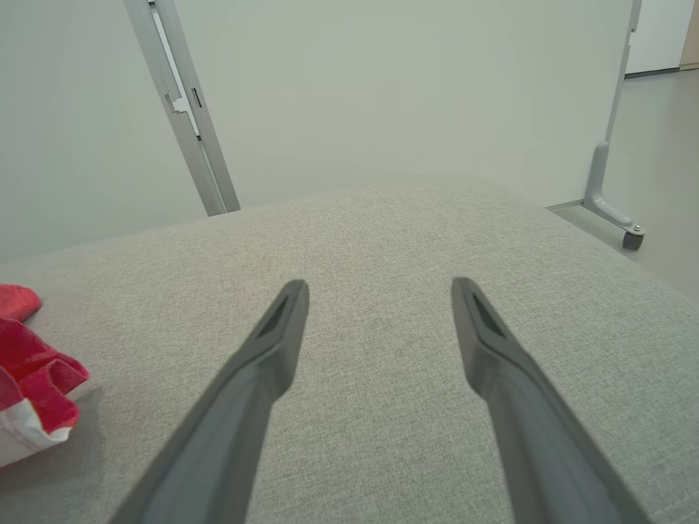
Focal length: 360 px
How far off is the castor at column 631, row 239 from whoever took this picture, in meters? 0.898 m
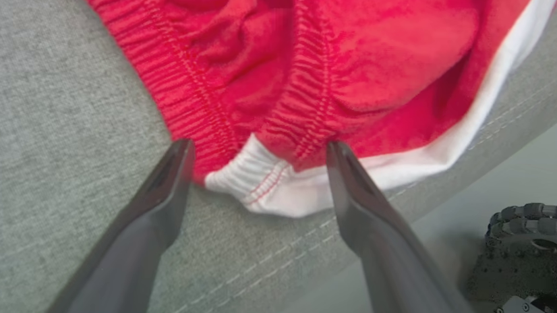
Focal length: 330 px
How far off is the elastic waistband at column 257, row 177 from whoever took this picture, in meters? 0.104 m
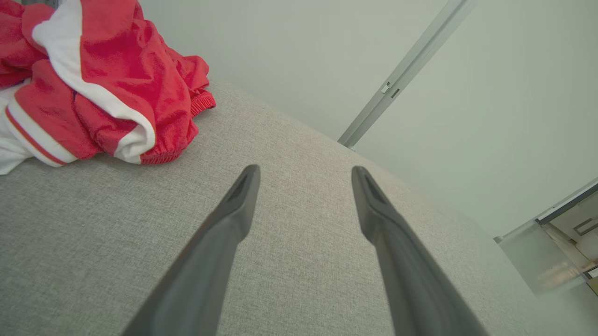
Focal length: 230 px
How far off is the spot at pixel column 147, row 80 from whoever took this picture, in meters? 0.208 m
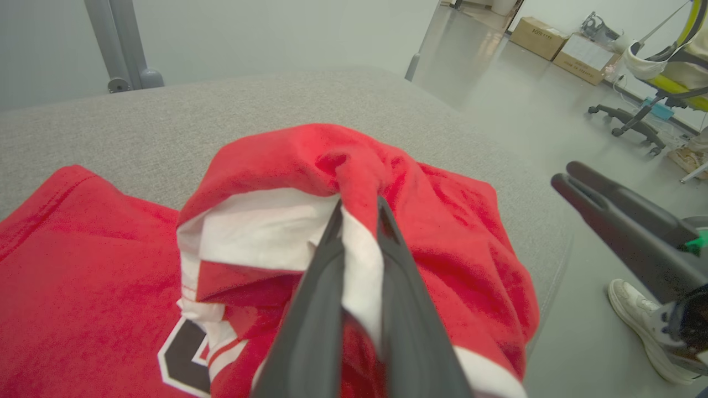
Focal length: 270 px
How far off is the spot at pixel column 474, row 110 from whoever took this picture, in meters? 1.593 m
